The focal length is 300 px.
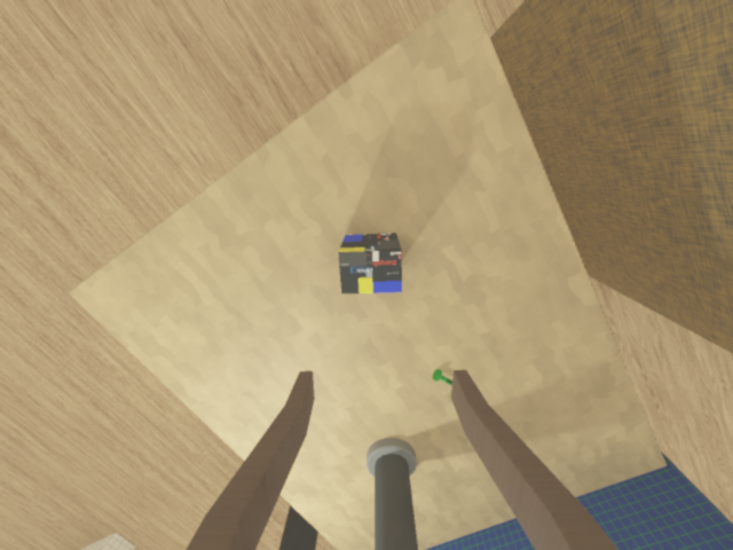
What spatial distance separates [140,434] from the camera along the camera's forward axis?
1.451 meters

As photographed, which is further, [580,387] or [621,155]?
[621,155]

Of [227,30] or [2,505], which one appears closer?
[227,30]

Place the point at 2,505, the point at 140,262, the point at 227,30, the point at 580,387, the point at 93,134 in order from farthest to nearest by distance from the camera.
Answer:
the point at 2,505, the point at 93,134, the point at 227,30, the point at 580,387, the point at 140,262

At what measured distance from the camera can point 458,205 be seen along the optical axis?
396mm

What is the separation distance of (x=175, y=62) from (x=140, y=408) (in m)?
1.422

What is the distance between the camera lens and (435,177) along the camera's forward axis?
38.5 cm

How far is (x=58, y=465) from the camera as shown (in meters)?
1.542

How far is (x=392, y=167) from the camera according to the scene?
382mm

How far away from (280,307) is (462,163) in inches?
12.69

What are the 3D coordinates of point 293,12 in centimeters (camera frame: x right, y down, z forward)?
(-20.6, -74.5, 85.8)

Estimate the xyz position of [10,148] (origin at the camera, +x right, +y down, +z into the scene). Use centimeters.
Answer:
(-118.3, -42.1, 100.7)

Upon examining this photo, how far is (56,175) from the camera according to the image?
1035mm

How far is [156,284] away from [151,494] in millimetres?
1823

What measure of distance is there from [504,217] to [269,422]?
1.666 feet

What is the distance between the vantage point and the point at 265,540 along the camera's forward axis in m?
1.714

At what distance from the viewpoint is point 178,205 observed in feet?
3.478
